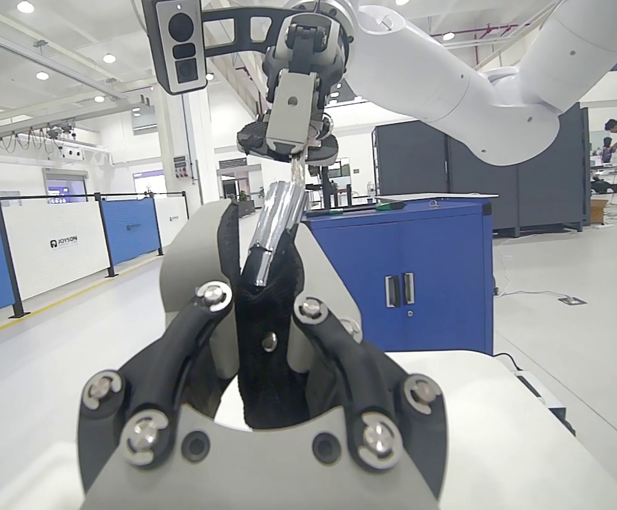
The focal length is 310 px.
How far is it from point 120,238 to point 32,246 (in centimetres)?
139.0

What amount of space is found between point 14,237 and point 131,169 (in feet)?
14.249

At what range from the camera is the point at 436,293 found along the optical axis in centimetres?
112.1

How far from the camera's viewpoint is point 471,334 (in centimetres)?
114.9

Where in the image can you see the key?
[294,169]

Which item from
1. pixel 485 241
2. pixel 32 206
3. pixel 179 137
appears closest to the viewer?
pixel 485 241

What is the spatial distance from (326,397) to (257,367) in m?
0.032

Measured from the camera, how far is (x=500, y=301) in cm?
234.6

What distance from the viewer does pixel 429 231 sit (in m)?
1.085

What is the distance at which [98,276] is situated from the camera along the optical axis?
12.303ft

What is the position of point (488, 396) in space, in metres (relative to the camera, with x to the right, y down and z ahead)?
(0.242, 0.190, 0.452)

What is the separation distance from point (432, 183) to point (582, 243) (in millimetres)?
1639

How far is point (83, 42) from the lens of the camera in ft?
14.192

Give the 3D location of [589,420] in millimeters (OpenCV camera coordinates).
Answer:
(1028, 605, 1212)

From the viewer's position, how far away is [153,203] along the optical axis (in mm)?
4908

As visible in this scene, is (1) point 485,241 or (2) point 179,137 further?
(2) point 179,137

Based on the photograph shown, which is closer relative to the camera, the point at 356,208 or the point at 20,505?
the point at 20,505

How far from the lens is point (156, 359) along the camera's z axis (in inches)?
3.00
